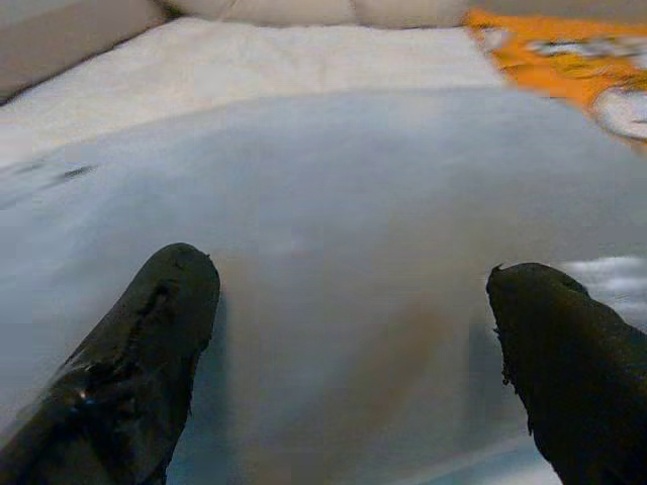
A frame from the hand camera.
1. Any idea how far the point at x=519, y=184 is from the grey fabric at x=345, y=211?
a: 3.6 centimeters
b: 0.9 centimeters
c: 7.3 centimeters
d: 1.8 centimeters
c
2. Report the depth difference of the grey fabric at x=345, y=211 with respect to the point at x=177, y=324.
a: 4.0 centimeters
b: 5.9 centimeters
b
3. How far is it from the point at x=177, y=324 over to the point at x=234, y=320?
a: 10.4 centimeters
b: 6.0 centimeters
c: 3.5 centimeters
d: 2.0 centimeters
c
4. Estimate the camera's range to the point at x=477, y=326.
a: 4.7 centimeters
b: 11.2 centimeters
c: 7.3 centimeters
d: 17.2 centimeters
b
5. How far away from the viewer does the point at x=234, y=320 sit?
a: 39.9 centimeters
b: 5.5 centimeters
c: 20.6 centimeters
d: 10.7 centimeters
d
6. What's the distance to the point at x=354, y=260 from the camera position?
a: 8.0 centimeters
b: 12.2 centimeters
b
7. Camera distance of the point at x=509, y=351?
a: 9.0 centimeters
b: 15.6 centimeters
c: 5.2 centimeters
a
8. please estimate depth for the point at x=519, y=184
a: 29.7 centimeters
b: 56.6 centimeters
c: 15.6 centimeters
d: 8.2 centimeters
c
